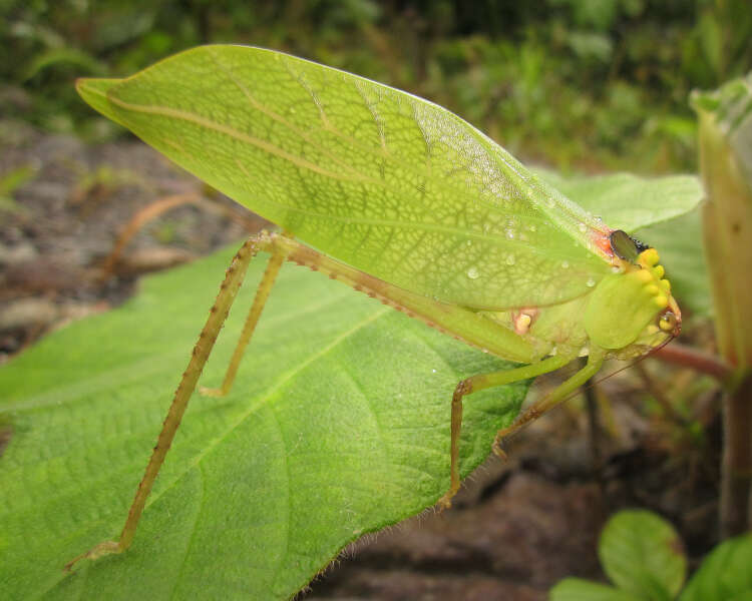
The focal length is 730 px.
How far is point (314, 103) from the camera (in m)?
0.08
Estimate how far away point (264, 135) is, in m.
0.09
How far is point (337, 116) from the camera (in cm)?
8.4
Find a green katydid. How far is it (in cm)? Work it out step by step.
Pixel: (390, 221)
Opposite edges: (79, 86), (666, 342)
Size in the image = √((666 − 79)² + (342 − 86)²) = 640 px
Actual size ≈ 7.8 cm
Depth = focal length × actual size / size in the image = 730 × 7.8 / 640 = 8.9 cm
